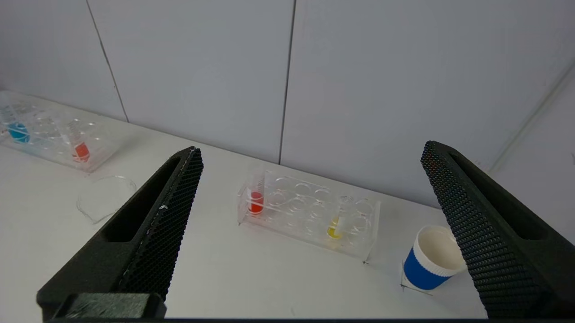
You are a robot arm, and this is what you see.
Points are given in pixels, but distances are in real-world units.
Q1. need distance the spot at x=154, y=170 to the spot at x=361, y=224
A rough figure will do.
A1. 43 cm

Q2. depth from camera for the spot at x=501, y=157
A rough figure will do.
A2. 51 cm

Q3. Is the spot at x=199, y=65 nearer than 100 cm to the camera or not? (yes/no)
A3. Yes

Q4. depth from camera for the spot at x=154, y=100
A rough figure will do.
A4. 65 cm

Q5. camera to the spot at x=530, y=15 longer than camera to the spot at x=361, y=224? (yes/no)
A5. No

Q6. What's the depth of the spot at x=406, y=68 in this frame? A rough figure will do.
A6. 46 cm

